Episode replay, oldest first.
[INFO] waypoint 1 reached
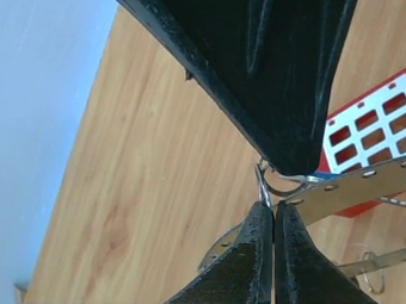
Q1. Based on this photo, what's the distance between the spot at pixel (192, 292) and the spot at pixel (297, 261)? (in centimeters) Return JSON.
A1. {"estimate_cm": 2.4}

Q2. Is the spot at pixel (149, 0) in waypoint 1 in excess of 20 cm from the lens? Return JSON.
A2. {"estimate": false}

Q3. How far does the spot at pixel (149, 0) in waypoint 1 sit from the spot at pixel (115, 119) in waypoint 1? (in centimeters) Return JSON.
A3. {"estimate_cm": 52.2}

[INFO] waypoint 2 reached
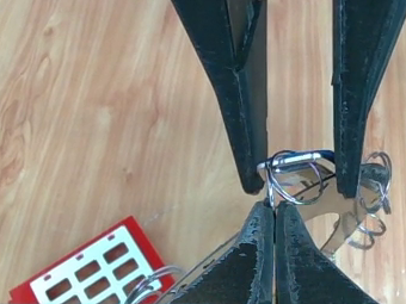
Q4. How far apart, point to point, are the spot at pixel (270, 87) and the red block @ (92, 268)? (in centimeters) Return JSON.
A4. {"estimate_cm": 21.5}

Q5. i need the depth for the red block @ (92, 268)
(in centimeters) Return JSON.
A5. {"estimate_cm": 36.9}

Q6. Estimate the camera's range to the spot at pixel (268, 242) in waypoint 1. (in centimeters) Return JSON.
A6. {"estimate_cm": 11.1}

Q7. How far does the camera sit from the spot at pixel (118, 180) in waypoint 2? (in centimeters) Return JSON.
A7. {"estimate_cm": 43.7}

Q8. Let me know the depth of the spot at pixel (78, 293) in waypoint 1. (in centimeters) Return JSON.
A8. {"estimate_cm": 60.4}

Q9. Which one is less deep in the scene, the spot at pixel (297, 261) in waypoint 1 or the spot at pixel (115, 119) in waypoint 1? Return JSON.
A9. {"estimate": "spot at pixel (297, 261) in waypoint 1"}

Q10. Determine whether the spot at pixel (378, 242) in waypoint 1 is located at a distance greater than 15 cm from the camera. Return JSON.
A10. {"estimate": true}

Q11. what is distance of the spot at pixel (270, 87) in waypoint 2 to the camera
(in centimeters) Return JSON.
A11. {"estimate_cm": 46.2}

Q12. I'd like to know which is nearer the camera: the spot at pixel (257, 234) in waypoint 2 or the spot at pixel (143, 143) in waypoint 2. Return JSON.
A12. {"estimate": "spot at pixel (257, 234) in waypoint 2"}

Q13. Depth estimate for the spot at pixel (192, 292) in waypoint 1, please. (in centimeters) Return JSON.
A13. {"estimate_cm": 8.6}

